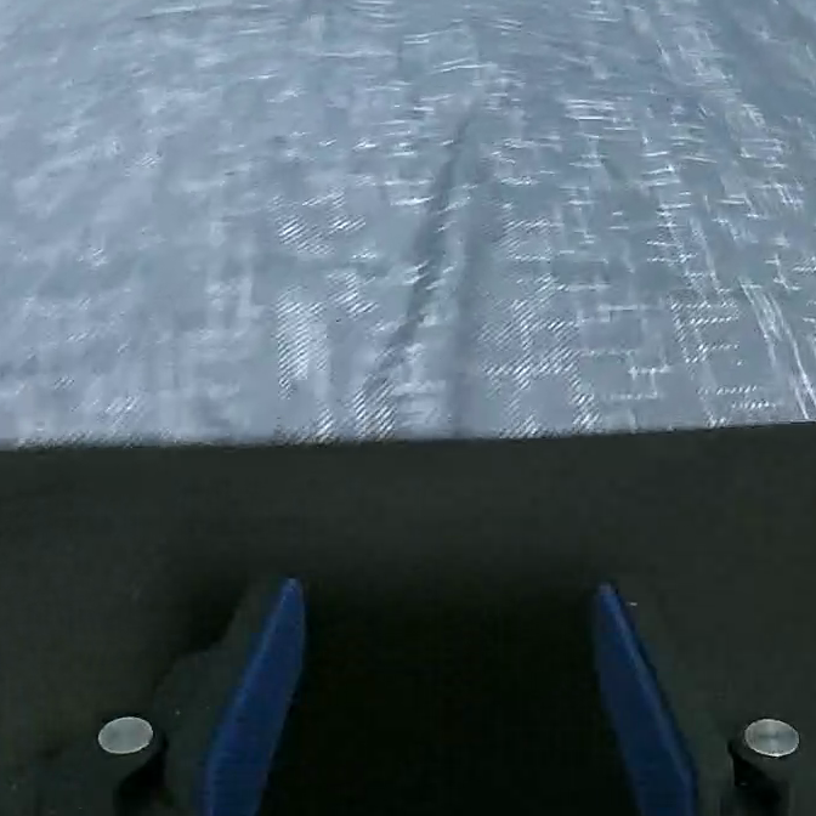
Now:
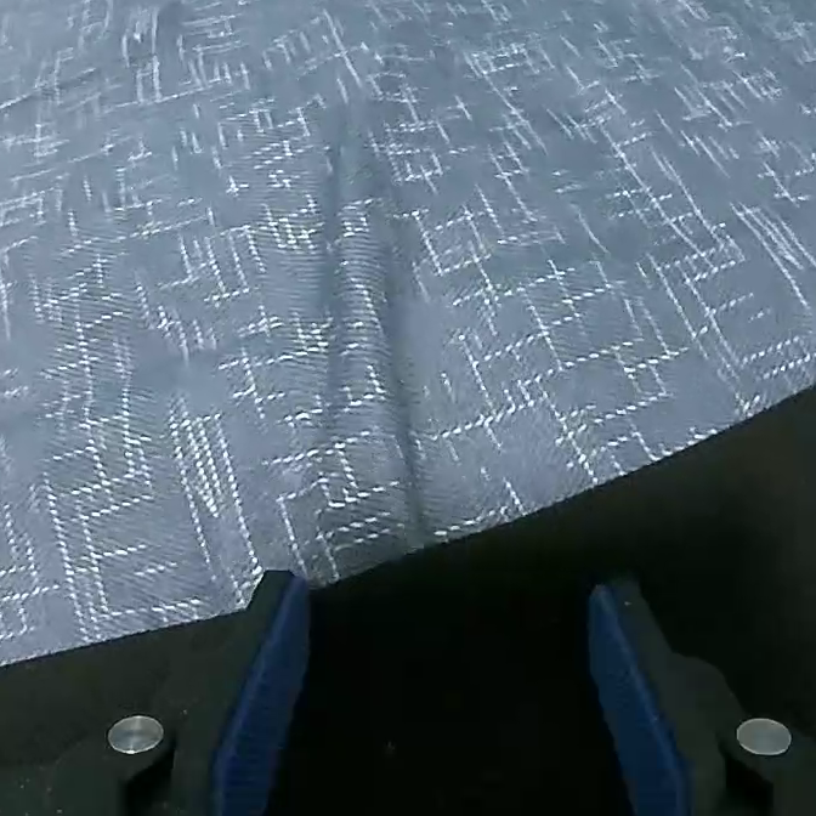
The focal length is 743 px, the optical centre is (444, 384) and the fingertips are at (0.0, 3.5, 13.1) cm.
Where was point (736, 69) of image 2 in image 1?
[774, 175]
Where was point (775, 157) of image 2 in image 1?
[784, 251]
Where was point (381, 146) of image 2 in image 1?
[488, 149]
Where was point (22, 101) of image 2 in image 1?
[192, 11]
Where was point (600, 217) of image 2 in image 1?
[639, 255]
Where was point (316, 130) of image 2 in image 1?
[440, 121]
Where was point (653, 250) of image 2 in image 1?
[673, 291]
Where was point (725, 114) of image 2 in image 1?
[755, 208]
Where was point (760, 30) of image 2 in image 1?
[803, 149]
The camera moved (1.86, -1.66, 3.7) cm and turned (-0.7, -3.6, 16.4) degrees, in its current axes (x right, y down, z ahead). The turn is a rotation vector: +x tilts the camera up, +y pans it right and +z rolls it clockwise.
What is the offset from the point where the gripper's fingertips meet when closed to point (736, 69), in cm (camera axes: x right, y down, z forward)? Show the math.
In image 1: (774, 175)
Lens distortion: too large to triangulate
Estimated depth ≈ 17.4 cm
Right of the camera ≈ 7.8 cm
Down from the camera ≈ -8.4 cm
From the fingertips = (right, down, depth) - fingertips = (7.8, -8.4, 17.4) - (0.0, 3.5, 13.1) = (7.8, -11.9, 4.3) cm
Between the fingers? no
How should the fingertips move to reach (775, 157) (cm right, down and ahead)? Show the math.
In image 1: (784, 251)
Lens distortion: noticeable, but triangulation still works here
Corrected for the turn = (784, 251) rotated by (0.7, 3.6, -16.4) degrees = (788, 137)
Parallax in y = 137 - 157 = -20 px
Pixels from centre = 137 - 384 = -247 px
Depth = (focal length * move down - pixels from centre * move ahead) / parallax = (743 * (-1.66) - (-247) * 3.7) / (-20) = (-1233.38 - (-913.9)) / (-20) = -319.48 / (-20) = 16.0 cm
Right of the camera ≈ 7.9 cm
Down from the camera ≈ -5.5 cm
From the fingertips = (right, down, depth) - fingertips = (7.9, -5.5, 16.0) - (0.0, 3.5, 13.1) = (7.9, -9.0, 2.9) cm
Between the fingers? no
